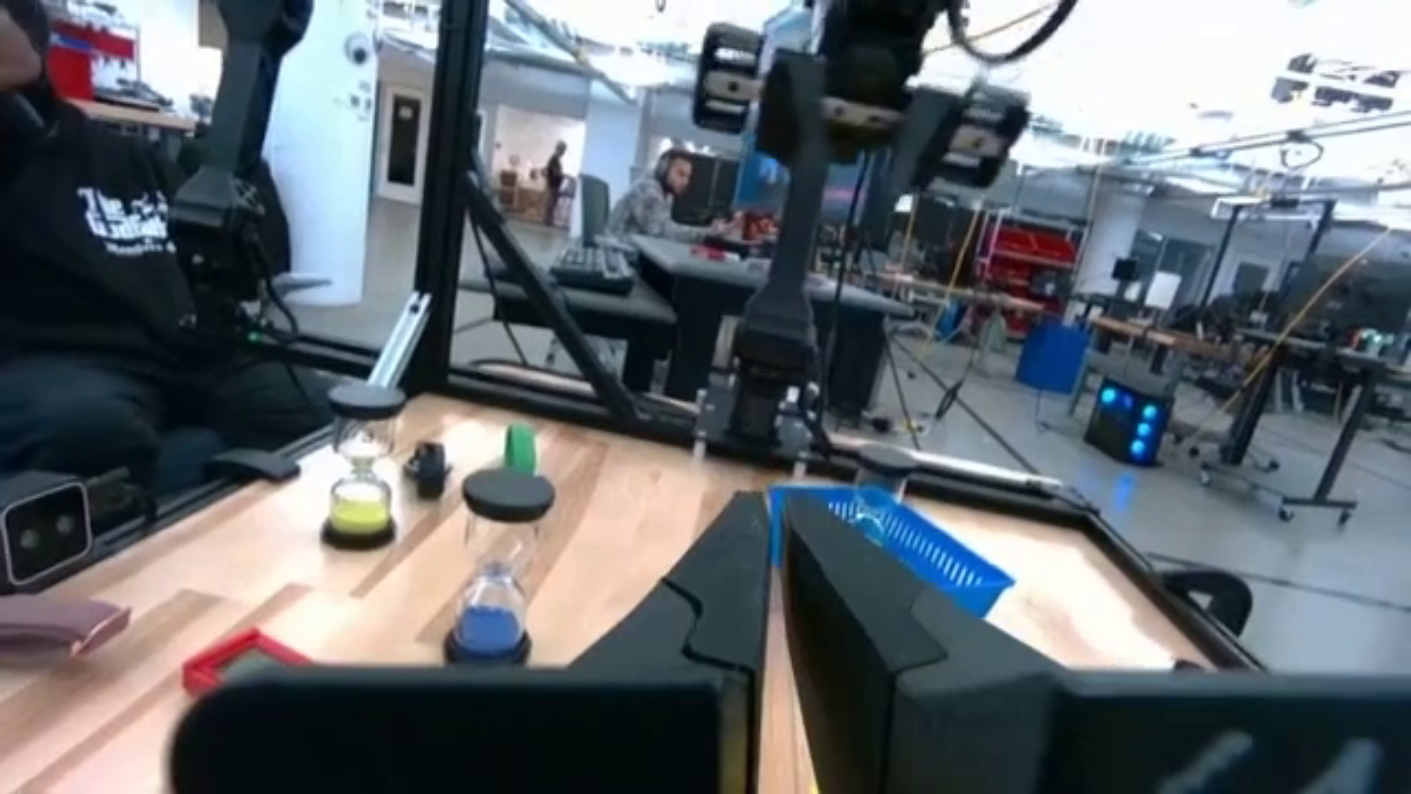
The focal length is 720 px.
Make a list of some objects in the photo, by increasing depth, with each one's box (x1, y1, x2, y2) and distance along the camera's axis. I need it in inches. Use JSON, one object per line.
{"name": "mauve pouch", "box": [0, 596, 130, 657], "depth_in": 12.3}
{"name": "red square frame", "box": [183, 629, 313, 695], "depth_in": 12.7}
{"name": "hourglass sand timer", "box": [443, 468, 556, 666], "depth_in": 13.6}
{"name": "small black plastic part", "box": [463, 468, 556, 523], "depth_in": 13.9}
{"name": "small black plastic part", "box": [328, 384, 406, 421], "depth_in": 17.3}
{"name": "hourglass sand timer", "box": [322, 384, 406, 549], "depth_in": 18.2}
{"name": "small black plastic part", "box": [205, 448, 300, 483], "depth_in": 20.6}
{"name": "hourglass sand timer", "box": [853, 443, 917, 545], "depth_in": 21.4}
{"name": "small black plastic part", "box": [403, 441, 450, 501], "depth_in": 21.8}
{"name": "green plastic object", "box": [503, 423, 538, 474], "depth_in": 23.6}
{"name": "red shelving rack", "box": [977, 210, 1078, 337], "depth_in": 167.8}
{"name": "blue bin", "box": [1016, 318, 1089, 395], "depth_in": 176.2}

